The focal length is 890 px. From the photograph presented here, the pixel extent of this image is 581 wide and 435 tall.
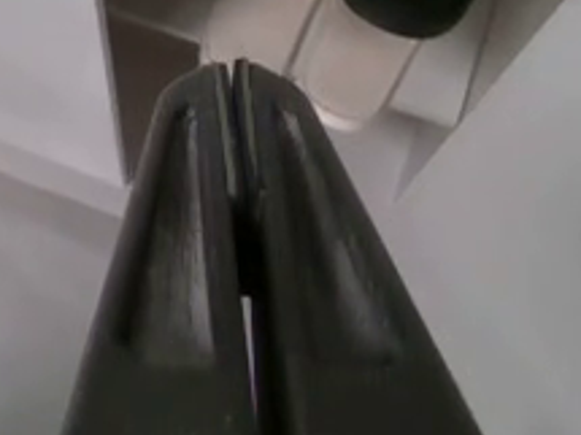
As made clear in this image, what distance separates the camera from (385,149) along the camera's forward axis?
1050 millimetres

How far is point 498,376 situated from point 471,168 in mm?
160

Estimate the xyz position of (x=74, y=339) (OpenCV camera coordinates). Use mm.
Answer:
(-275, 153, 1121)

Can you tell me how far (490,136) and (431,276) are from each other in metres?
0.195

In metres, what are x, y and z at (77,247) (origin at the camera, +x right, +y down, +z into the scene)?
(-0.281, 0.038, 1.151)

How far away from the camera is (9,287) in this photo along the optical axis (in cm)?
112.7

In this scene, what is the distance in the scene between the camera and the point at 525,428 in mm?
678

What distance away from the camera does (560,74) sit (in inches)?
20.29

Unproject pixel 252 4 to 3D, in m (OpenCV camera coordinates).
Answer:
(-0.035, -0.192, 0.787)

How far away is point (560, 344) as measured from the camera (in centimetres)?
59.6

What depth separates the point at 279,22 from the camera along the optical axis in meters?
0.792

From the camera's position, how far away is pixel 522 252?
2.009 ft

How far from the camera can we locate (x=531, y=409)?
2.188 feet

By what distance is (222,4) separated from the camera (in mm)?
784
